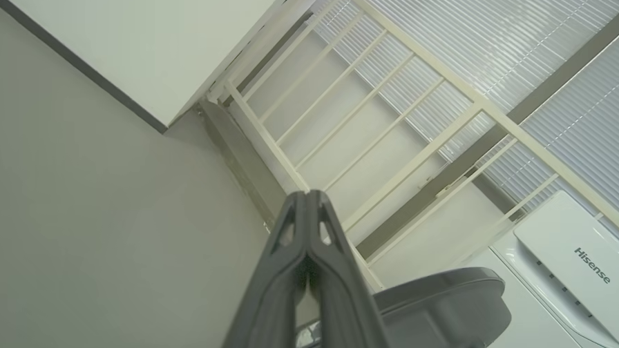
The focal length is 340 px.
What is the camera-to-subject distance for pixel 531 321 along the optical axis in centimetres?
44.0

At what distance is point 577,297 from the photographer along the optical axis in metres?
0.427

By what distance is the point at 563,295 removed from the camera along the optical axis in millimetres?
433

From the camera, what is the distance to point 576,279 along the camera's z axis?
432 mm

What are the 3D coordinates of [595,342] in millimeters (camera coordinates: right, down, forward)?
(365, 217, 411)

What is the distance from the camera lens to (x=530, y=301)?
44.3cm

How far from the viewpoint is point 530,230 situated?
18.10 inches

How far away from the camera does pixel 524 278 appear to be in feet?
1.481

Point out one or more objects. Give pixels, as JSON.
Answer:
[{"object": "white railing", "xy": [477, 108]}]

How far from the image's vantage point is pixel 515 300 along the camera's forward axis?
452 millimetres
